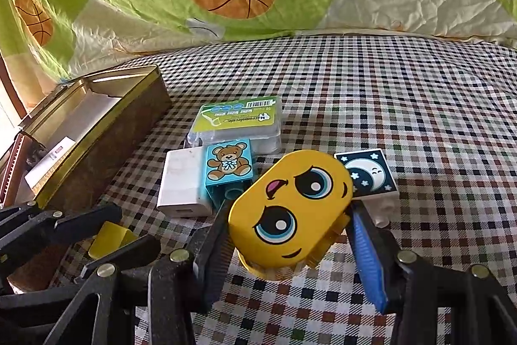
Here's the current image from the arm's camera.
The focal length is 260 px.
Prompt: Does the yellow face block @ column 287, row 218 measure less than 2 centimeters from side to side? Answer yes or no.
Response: No

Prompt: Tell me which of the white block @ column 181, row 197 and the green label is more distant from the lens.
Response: The green label

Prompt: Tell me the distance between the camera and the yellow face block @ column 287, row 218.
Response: 10 centimeters

